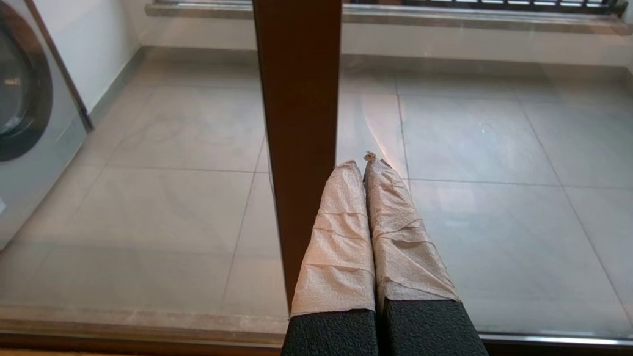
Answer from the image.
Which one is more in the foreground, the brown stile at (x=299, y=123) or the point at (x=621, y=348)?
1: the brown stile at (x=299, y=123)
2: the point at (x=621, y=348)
1
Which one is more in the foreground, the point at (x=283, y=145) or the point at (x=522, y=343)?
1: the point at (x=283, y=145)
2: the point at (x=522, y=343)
1
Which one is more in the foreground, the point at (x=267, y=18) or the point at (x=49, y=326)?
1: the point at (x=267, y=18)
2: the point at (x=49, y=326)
1
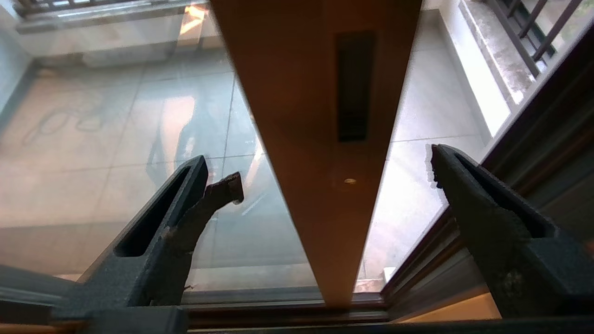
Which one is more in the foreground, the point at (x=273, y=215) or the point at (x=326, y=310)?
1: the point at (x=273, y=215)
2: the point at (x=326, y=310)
2
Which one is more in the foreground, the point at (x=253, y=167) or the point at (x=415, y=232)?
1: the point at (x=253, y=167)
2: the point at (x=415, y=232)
2
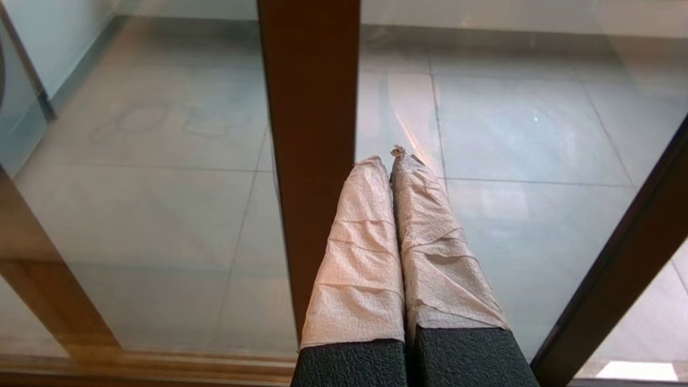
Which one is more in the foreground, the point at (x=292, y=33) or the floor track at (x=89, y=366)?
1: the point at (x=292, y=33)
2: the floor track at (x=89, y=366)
1
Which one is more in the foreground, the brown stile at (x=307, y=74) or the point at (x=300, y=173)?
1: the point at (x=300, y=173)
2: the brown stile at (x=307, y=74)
2
